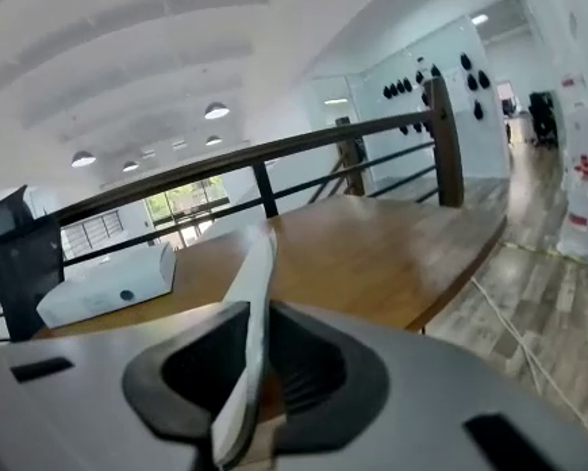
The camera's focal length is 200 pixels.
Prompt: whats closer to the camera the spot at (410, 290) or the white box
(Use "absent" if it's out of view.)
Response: spot at (410, 290)

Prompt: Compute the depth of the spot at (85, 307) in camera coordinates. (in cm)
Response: 28.1

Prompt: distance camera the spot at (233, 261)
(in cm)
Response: 46.8

